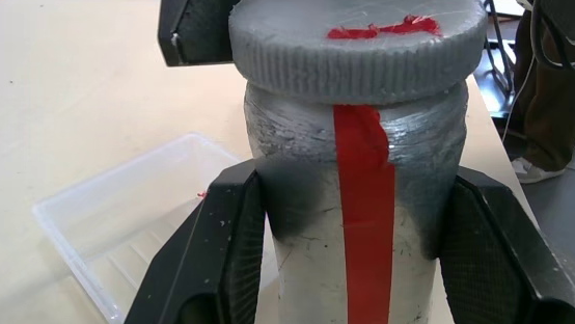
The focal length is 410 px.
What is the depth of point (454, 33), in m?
0.064
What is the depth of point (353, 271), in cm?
8.1
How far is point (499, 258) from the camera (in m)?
0.065
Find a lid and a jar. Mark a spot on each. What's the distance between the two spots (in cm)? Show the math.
Lid: at (356, 29), depth ≈ 6.6 cm
Jar: at (358, 285), depth ≈ 8.3 cm
Gap across the image ≈ 4.7 cm
Depth gap = 8.3 - 6.6 = 1.7 cm
Distance = √(gap across the image² + depth gap²) = √(4.7² + 1.7²) = 5.0 cm
